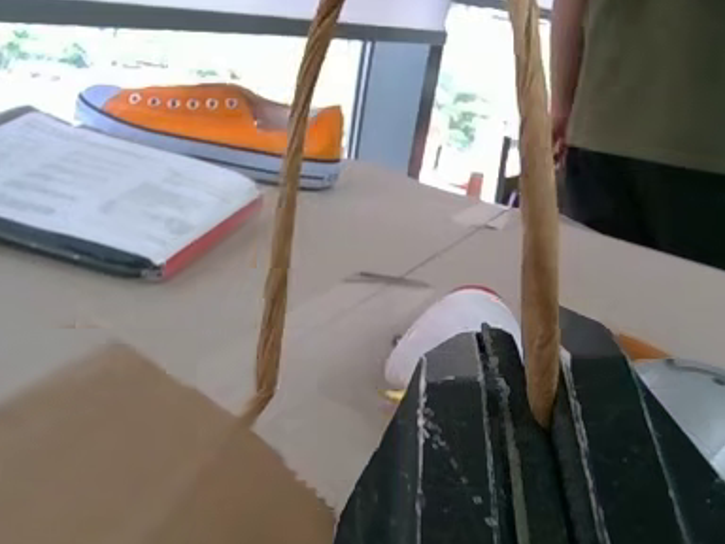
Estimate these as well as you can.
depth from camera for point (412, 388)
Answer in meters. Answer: approximately 0.074 m
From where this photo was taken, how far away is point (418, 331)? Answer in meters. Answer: approximately 0.379 m
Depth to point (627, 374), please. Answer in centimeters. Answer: approximately 7.1 cm
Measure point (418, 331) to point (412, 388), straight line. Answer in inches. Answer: approximately 12.1 in
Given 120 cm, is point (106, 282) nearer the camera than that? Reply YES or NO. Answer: YES
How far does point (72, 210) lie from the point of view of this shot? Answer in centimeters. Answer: approximately 53.0 cm
